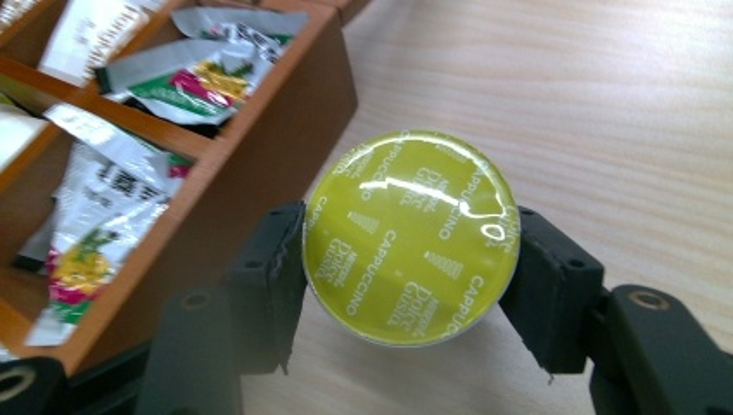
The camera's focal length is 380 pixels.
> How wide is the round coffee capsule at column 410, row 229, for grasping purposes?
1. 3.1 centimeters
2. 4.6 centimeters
2.
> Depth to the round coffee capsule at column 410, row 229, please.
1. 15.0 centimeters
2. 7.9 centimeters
2.
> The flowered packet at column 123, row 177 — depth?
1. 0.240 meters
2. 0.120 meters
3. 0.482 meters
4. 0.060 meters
2.
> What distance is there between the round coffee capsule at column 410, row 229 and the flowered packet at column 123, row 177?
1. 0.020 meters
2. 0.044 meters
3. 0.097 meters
3.
